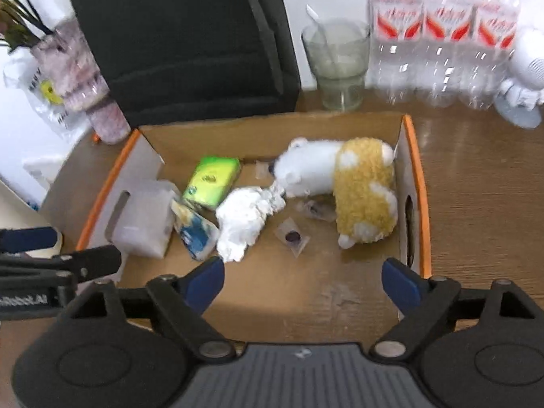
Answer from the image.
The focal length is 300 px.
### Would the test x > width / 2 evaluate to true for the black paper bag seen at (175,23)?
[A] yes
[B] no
[B]

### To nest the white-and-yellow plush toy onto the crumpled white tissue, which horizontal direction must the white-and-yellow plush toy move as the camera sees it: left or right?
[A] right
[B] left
[B]

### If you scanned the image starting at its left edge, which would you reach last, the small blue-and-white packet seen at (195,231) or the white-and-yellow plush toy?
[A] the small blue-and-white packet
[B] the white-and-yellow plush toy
[B]

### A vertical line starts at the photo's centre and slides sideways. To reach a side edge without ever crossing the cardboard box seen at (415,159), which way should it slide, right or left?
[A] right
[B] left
[B]

